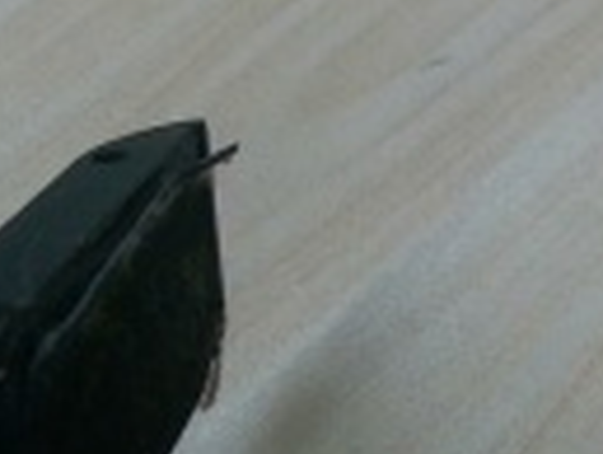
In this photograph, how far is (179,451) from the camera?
0.12 metres

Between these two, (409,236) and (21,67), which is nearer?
(409,236)

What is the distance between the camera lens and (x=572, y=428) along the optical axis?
0.11 m

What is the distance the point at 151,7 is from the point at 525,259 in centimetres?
6.6

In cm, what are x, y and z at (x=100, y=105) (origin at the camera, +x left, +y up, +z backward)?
(2.6, 1.7, -14.5)

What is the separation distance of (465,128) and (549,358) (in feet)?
0.11

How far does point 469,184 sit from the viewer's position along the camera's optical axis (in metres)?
0.13

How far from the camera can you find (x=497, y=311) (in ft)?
0.40

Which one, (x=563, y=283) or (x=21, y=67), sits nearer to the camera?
(x=563, y=283)

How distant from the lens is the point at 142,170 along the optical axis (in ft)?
0.29

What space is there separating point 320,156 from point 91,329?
0.208 ft

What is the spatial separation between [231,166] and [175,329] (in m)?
0.05

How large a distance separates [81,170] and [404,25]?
0.06 m

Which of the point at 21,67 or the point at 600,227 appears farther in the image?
the point at 21,67

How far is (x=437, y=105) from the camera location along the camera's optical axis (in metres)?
0.14

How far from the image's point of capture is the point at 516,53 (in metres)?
0.14

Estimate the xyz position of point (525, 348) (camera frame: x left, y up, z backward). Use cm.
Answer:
(-2.6, -1.4, -11.9)

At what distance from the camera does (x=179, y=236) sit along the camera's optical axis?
0.299ft

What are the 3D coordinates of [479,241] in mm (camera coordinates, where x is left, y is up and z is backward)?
(-22, -2, -126)

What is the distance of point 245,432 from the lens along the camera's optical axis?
0.400 feet
